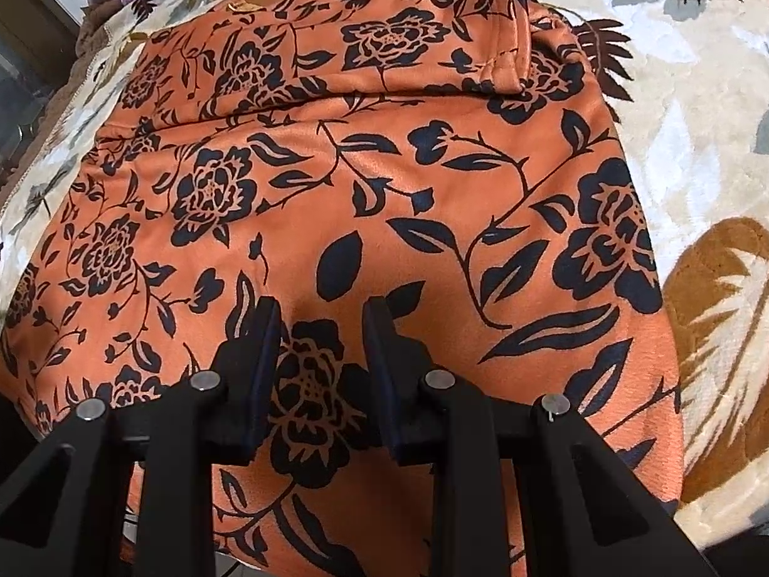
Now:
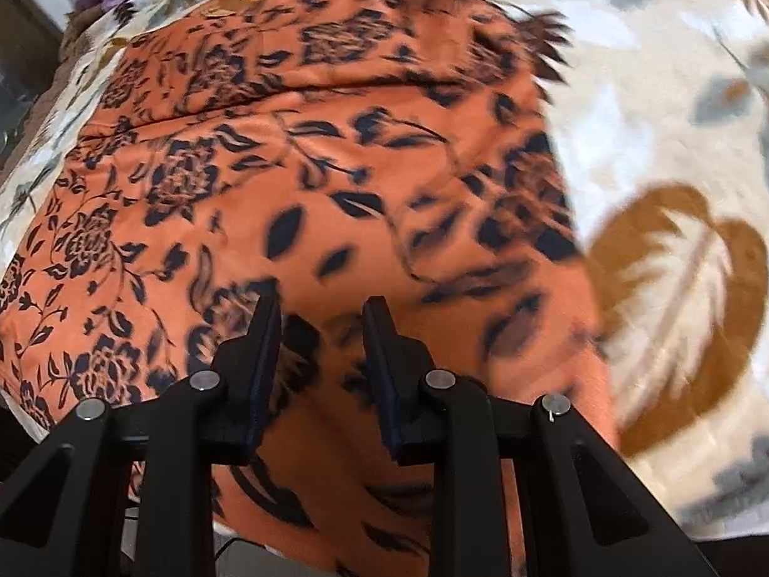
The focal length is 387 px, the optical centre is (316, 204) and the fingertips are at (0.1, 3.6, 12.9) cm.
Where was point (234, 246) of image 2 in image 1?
[278, 277]
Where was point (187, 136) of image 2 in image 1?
[217, 144]
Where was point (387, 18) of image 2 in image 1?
[437, 19]
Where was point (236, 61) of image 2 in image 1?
[269, 60]
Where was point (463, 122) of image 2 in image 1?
[532, 142]
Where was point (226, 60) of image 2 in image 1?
[258, 59]
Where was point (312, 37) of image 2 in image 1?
[353, 37]
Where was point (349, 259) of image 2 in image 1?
[413, 298]
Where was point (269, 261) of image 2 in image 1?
[320, 298]
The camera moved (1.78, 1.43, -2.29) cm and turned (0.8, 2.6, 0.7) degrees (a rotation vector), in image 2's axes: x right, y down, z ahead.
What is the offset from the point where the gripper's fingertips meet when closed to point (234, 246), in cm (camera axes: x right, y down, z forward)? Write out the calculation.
In image 1: (278, 277)
Lens distortion: small
Corrected for the turn = (278, 277) rotated by (-0.8, -2.6, -0.7) degrees = (261, 284)
Disparity in y = 284 − 246 = 38 px
Pixels from centre = 284 − 204 = 80 px
Depth = (focal length × move down − pixels from centre × move ahead) / disparity = (387 × 1.43 − 80 × (-2.29)) / 38 = (553.41 − (-183.2)) / 38 = 736.61 / 38 = 19.4 cm
Right of the camera = (x − centre x) × depth / focal length = (234 − 316) × 19.4 / 387 = -4.1 cm
Down from the camera = (y − centre y) × depth / focal length = (246 − 204) × 19.4 / 387 = 2.1 cm
From the fingertips = (right, down, depth) − fingertips = (-4.1, 2.1, 19.4) − (0.1, 3.6, 12.9) = (-4.2, -1.5, 6.5) cm
Is that point where the fingertips would close? no
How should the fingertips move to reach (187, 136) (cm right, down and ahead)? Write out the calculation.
In image 1: (217, 144)
Lens distortion: too large to triangulate
Depth ≈ 26.7 cm
Right of the camera ≈ -9.4 cm
Down from the camera ≈ -5.0 cm
From the fingertips = (right, down, depth) − fingertips = (-9.4, -5.0, 26.7) − (0.1, 3.6, 12.9) = (-9.5, -8.6, 13.8) cm
Is that point where the fingertips would close? no
